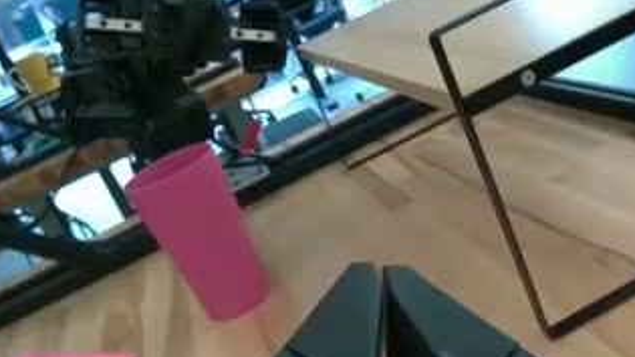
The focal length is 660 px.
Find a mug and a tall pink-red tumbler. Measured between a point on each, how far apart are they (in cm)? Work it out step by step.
Mug: pixel (33, 77), depth ≈ 200.2 cm
Tall pink-red tumbler: pixel (180, 190), depth ≈ 48.9 cm
Gap in the image plane ≈ 86.3 cm
Depth gap = 200.2 − 48.9 = 151.3 cm
Total distance = √(gap in the image plane² + depth gap²) = √(86.3² + 151.3²) = 174.2 cm
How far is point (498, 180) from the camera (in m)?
0.562
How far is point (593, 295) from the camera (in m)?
0.382
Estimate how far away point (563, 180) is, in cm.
51.7
